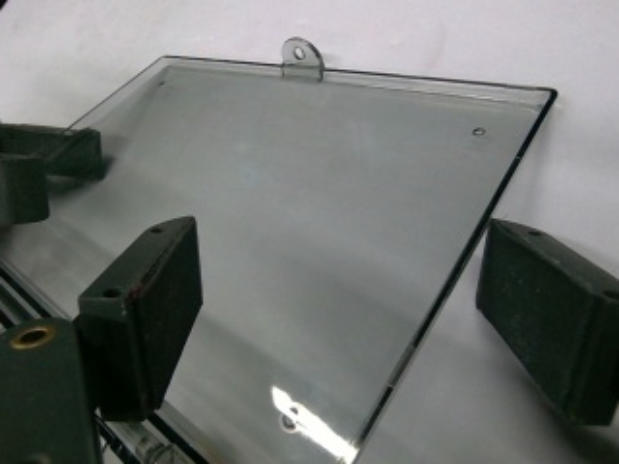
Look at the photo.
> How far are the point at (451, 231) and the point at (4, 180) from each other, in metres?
~0.139m
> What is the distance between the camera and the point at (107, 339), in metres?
~0.063m
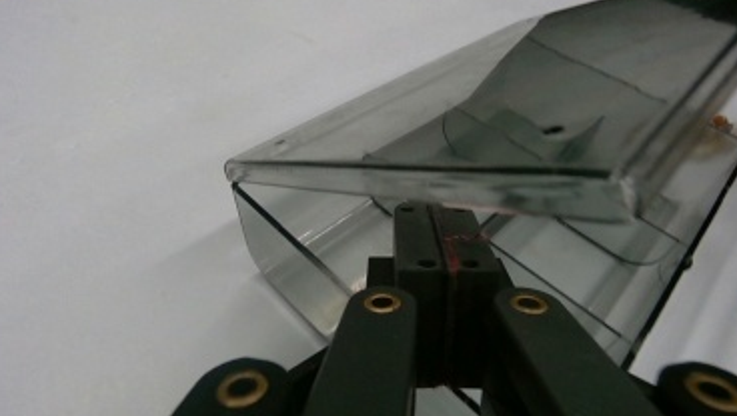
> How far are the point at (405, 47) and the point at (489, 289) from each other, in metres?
~0.264m
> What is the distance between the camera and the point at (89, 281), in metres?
~0.167m
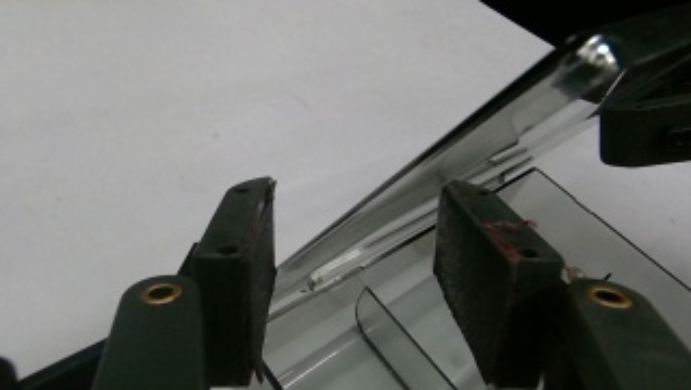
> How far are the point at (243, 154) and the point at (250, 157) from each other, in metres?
~0.004m
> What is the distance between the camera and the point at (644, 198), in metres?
~0.345m
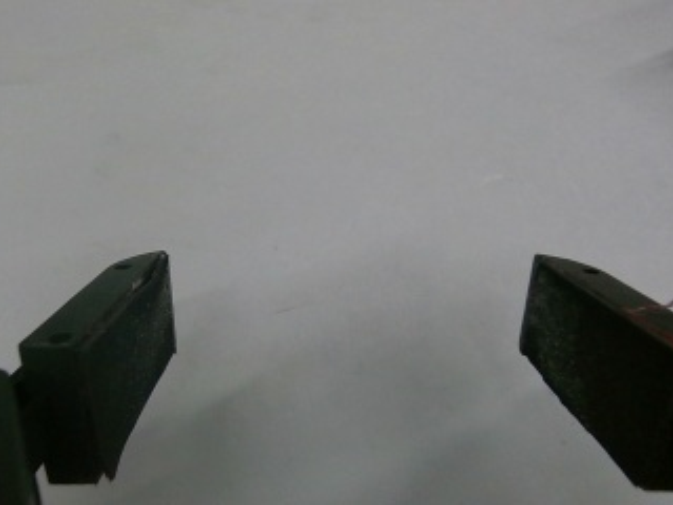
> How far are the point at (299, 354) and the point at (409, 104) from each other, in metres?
~0.118m
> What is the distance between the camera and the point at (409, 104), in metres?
~0.189m
